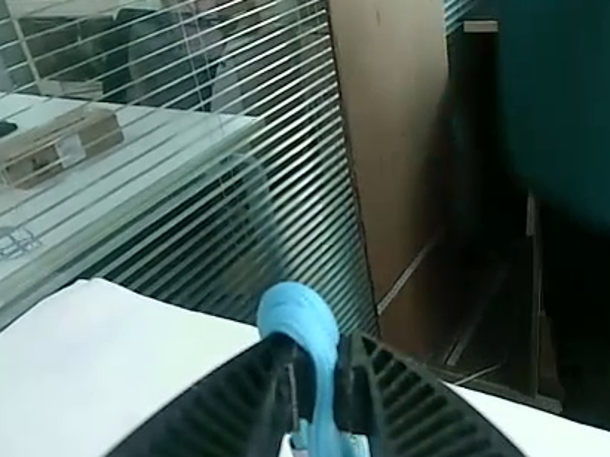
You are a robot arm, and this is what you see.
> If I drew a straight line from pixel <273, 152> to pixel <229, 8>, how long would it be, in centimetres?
about 21.6 centimetres
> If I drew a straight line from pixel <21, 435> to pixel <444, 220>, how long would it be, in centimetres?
about 103.7 centimetres
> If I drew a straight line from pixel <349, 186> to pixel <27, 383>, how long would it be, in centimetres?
about 69.6 centimetres
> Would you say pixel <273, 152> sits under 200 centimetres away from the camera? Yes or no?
yes
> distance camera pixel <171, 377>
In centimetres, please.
about 59.3 centimetres
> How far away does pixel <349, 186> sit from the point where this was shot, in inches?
about 46.6 inches
